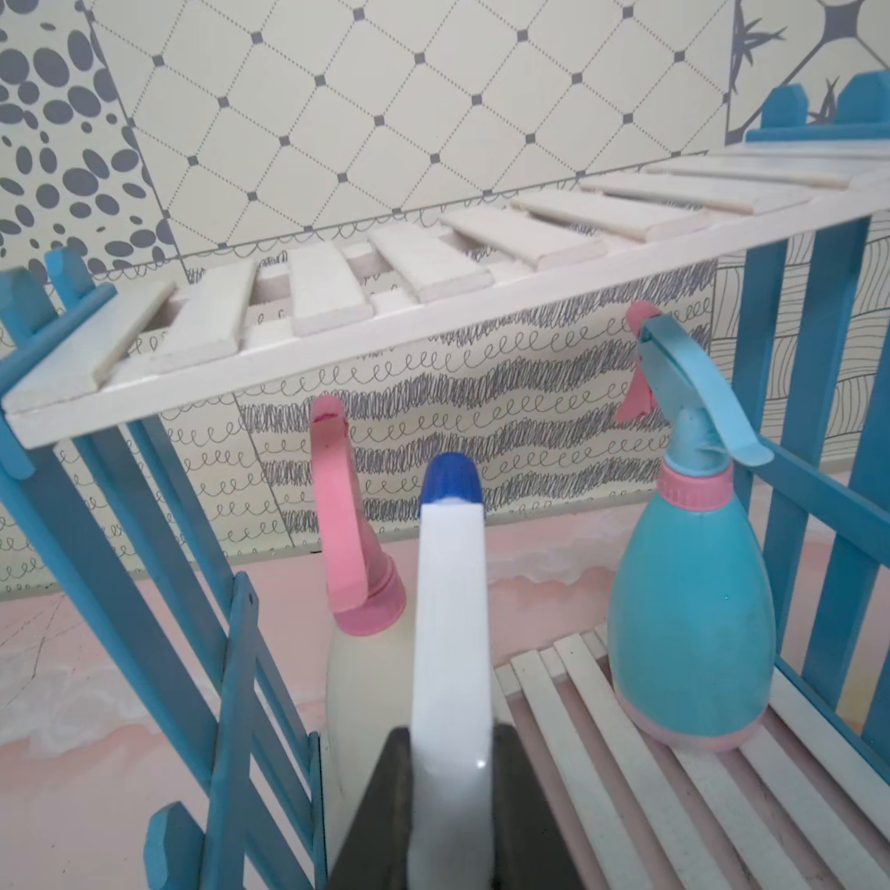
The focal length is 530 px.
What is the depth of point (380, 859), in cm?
6.5
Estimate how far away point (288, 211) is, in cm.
39.2
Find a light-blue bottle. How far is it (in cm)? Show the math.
Location: (689, 608)
Edges: (686, 746), (706, 355)
Size in the image = √((706 − 686)² + (746 − 355)²) = 392 px
Physical size ≈ 18.9 cm
Depth = focal length × physical size ÷ size in the image = 530 × 18.9 ÷ 392 = 25.6 cm
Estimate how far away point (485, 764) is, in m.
0.084
